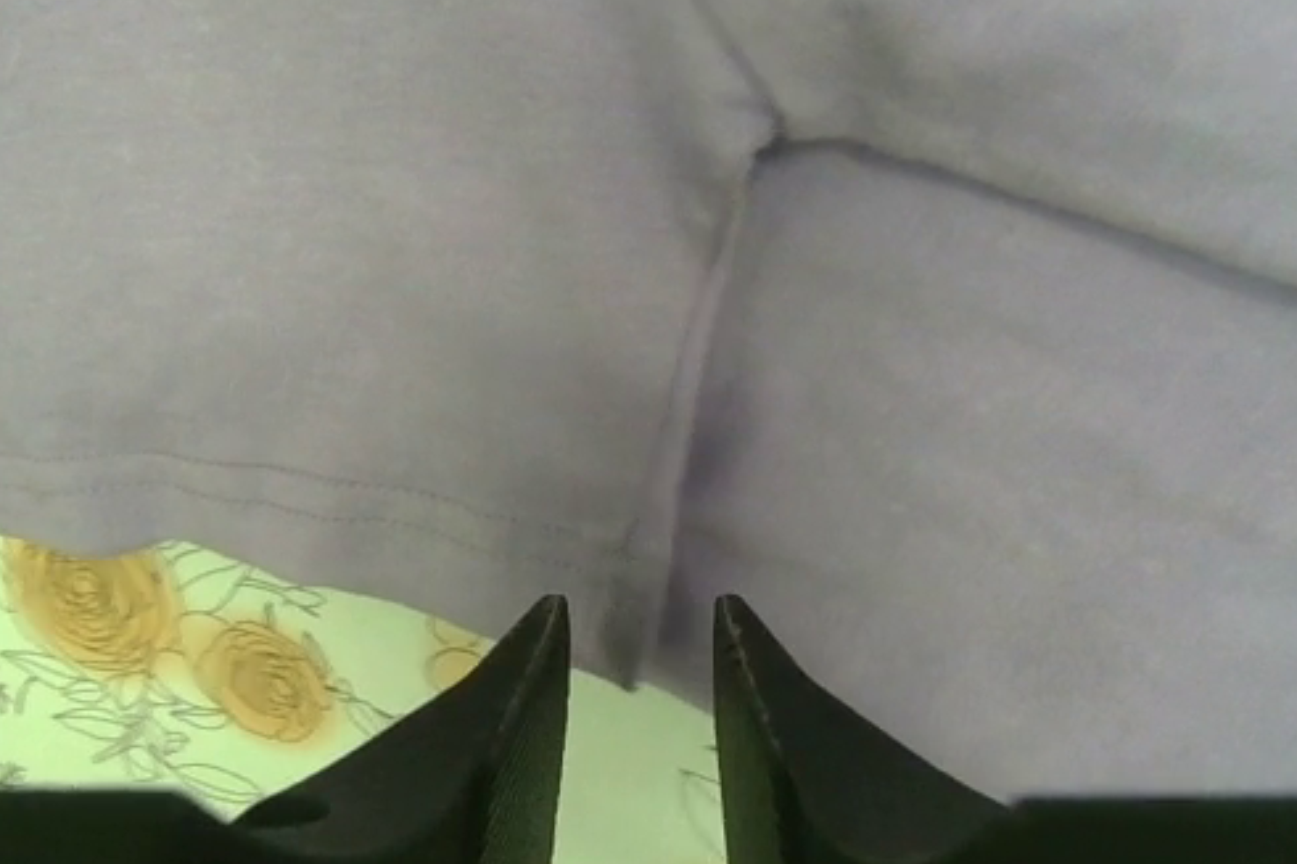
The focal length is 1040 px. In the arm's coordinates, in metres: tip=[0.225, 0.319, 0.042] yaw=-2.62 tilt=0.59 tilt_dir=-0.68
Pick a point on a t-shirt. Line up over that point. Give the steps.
T-shirt: at (949, 252)
Spot straight below the gripper: (671, 564)
Gap right in the image ≈ 0.039 m
Gap up in the image ≈ 0.050 m
Image right, in the arm's axes = (cos(yaw), sin(yaw)) = (cos(-2.62), sin(-2.62)) = (-0.867, -0.498)
Image up, in the arm's axes = (-sin(yaw), cos(yaw)) = (0.498, -0.867)
Move = gap right × image right + gap up × image up = 0.039 × (-0.867, -0.498) + 0.050 × (0.498, -0.867) = (-0.009, -0.063) m
Goal = tip + move = (0.225, 0.319) + (-0.009, -0.063) = (0.216, 0.256) m
Distance to move = √((-0.009)² + (-0.063)²) = 0.064 m
Already lined up (within 0.02 m)? 0.064 ≥ 0.02, so no
